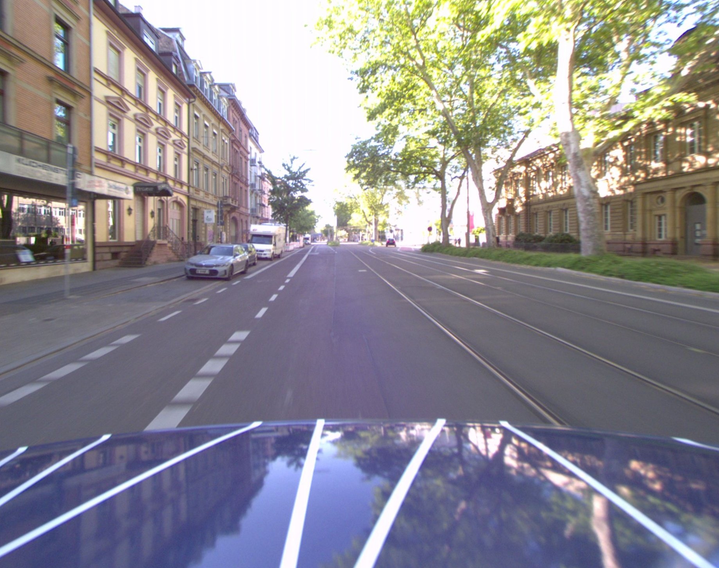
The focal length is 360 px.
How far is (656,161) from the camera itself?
25652mm

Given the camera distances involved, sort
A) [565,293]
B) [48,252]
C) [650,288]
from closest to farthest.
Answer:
1. [565,293]
2. [650,288]
3. [48,252]

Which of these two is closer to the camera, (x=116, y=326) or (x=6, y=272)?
(x=116, y=326)

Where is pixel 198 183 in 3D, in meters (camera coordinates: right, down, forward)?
(-13.08, -8.11, 26.66)

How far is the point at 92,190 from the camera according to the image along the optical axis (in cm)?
1164

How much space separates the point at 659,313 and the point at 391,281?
723cm

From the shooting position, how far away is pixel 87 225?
14029 millimetres

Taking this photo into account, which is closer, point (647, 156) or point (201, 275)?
point (201, 275)

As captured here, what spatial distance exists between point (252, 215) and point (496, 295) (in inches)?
1640

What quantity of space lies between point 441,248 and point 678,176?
17.5 meters

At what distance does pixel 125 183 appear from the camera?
657 inches

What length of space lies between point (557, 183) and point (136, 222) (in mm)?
36983

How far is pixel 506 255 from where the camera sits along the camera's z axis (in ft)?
76.0

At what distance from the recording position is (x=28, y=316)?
23.0ft

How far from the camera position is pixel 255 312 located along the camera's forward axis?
8422mm

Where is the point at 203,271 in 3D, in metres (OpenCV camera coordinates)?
(-6.17, -0.50, 13.37)

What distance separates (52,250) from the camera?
13350mm

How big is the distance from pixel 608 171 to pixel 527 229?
458 inches

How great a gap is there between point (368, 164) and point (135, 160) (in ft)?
78.0

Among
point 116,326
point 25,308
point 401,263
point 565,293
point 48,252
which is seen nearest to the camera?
point 116,326

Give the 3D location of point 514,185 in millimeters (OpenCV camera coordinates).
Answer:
(18012, -11933, 43672)

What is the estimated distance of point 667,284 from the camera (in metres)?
12.5

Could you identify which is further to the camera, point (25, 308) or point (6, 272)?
point (6, 272)
